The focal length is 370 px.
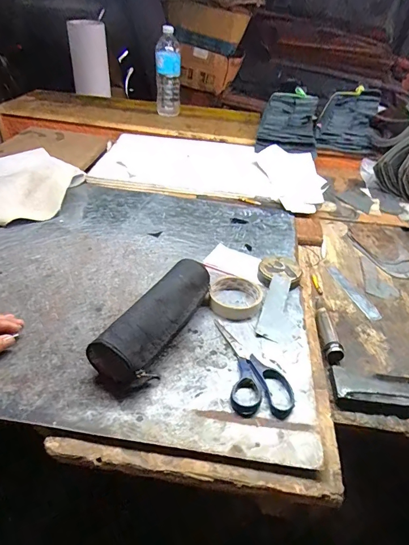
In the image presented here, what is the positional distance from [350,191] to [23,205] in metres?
0.85

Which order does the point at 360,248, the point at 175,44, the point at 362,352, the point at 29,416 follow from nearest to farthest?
the point at 29,416 → the point at 362,352 → the point at 360,248 → the point at 175,44

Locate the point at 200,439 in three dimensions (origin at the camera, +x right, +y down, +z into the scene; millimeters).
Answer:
(-4, 183, 401)

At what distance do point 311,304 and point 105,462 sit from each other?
1.301 ft

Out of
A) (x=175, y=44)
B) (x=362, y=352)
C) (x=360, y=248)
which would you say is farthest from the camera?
(x=175, y=44)

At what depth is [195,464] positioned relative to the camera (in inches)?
15.15

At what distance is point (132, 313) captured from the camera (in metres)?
0.47

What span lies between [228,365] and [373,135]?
0.92 meters

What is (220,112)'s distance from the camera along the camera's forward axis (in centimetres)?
126.1

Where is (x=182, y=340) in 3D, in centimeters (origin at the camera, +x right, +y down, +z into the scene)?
(-3.2, 9.7, 52.5)

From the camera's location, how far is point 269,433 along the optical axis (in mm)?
407

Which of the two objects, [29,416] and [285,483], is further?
[29,416]

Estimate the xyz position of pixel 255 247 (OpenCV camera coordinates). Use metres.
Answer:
(0.103, -0.050, 0.747)

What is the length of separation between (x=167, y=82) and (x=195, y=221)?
626mm

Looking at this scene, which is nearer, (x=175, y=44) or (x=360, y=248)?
(x=360, y=248)

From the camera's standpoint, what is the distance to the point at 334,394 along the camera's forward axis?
492 millimetres

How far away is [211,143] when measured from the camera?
44.24 inches

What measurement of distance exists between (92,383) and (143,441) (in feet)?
0.34

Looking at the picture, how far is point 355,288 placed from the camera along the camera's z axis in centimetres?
70.2

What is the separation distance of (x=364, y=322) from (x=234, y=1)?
2.30 m

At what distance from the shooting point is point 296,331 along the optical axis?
0.55 meters

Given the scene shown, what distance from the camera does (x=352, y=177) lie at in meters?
1.15

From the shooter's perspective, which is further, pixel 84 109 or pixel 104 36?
pixel 104 36
